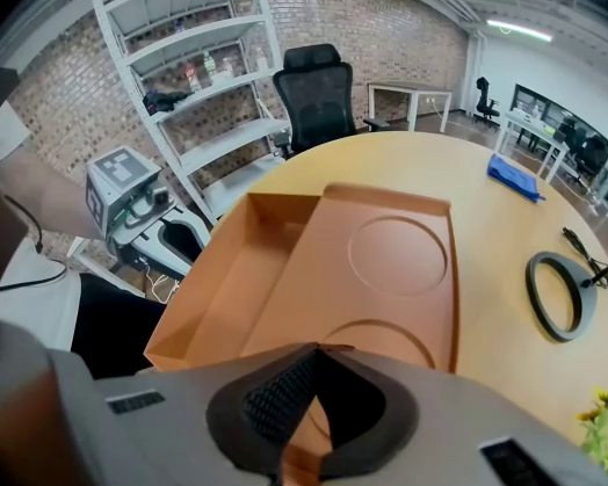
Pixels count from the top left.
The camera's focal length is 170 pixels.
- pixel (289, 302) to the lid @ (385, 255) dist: 83 millimetres
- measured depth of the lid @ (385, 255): 129 millimetres
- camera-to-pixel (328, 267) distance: 133 millimetres
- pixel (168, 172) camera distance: 1465 millimetres
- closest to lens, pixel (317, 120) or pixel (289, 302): pixel (289, 302)
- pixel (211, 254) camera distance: 214 millimetres
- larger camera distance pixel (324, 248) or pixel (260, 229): pixel (260, 229)
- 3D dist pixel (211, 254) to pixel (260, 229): 91 millimetres
